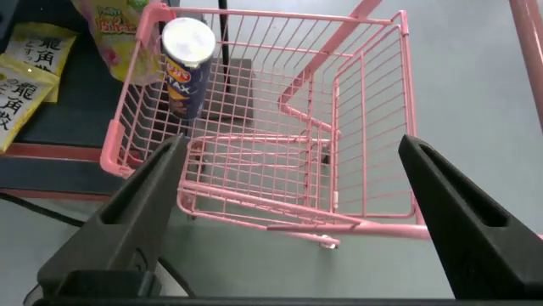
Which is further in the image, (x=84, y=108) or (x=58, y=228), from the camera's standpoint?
(x=58, y=228)

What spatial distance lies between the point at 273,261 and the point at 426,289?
622 millimetres

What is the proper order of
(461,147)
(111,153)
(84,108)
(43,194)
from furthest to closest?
(461,147) > (43,194) > (84,108) > (111,153)

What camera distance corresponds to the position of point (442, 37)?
1533 millimetres

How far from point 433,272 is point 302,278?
0.54 meters

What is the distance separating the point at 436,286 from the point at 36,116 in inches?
56.02

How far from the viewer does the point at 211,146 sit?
1.12 m

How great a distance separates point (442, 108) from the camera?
1.42m

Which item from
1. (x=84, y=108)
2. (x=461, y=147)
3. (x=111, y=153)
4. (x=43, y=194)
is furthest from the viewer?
(x=461, y=147)

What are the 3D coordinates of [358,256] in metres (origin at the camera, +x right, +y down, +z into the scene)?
(0.354, 0.402, 1.117)

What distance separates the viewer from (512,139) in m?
1.44

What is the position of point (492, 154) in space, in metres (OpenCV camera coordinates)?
(1.119, -0.006, 1.401)

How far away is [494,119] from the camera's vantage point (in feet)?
4.78

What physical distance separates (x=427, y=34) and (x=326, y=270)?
135.0cm

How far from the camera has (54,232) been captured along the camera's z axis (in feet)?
3.25

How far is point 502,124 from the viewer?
4.776ft

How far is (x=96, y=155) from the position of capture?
2.056 feet

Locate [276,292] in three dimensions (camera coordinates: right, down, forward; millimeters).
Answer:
(25, 512, 1047)

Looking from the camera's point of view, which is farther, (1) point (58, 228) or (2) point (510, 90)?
(2) point (510, 90)

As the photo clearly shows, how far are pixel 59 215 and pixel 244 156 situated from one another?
2.283ft

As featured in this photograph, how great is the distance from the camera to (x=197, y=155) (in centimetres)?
106.0

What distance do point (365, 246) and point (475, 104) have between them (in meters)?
1.00
